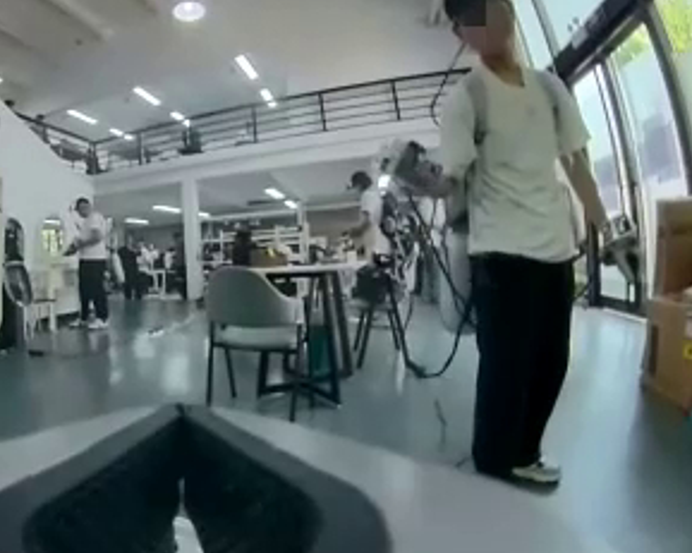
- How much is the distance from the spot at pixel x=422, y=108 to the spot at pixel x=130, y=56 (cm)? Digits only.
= 609.4
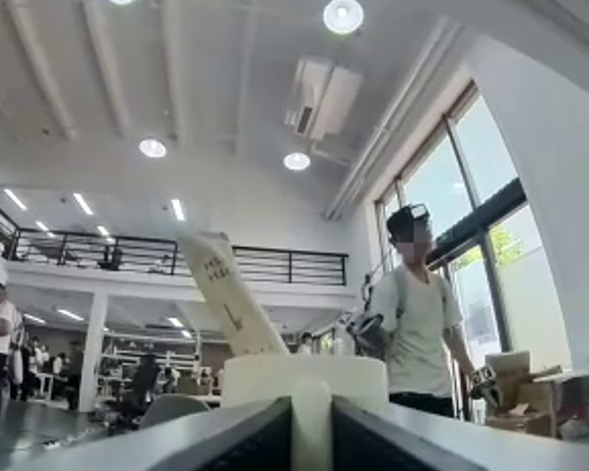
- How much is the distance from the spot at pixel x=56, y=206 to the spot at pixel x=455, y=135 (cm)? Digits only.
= 936.3
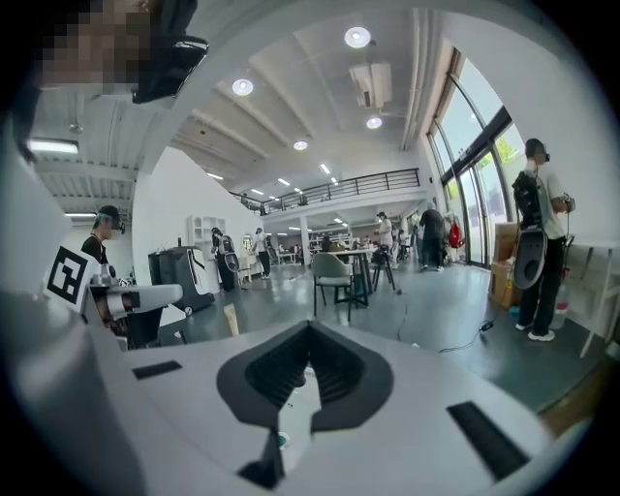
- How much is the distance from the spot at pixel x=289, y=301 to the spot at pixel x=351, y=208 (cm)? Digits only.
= 524.2
